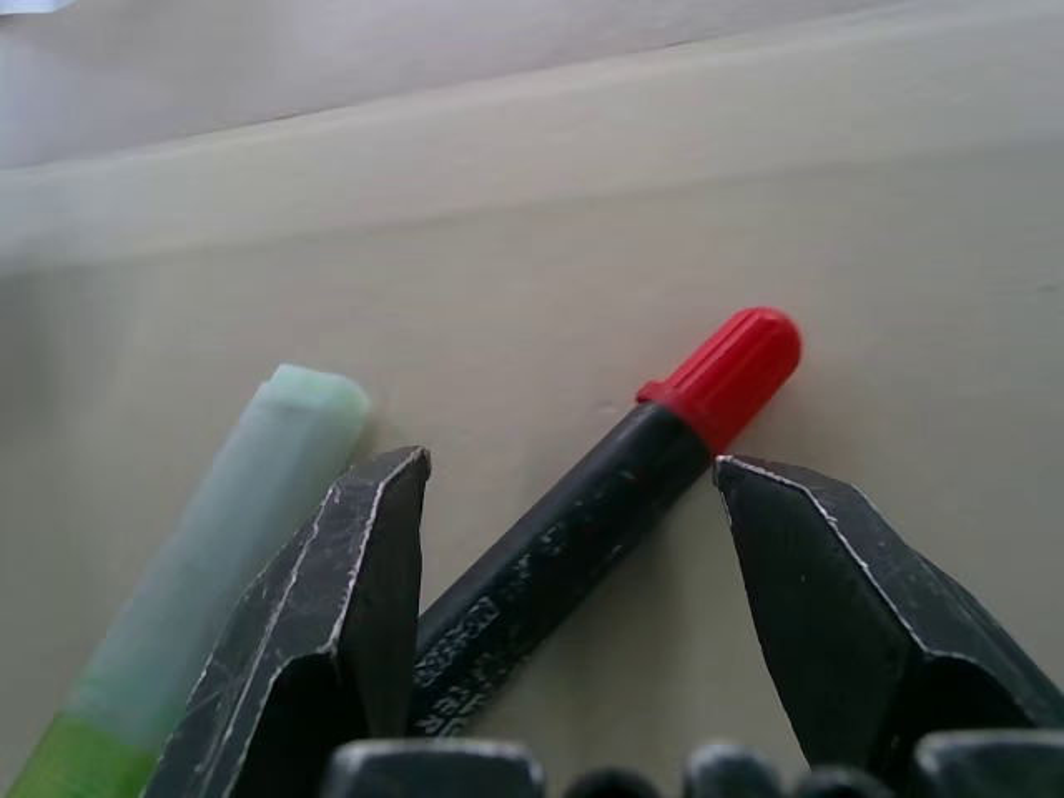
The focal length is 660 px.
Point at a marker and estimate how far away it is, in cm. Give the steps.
Pixel: (522, 589)
Endpoints: (555, 484), (626, 552)
Size in the image = sqrt((626 - 555)^2 + (552 - 484)^2) = 98 px
Real size ≈ 1.7 cm
Depth = focal length * real size / size in the image = 660 * 1.7 / 98 = 11.4 cm
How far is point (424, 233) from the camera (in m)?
0.152
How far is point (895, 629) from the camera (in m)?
0.061
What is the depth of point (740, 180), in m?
0.135
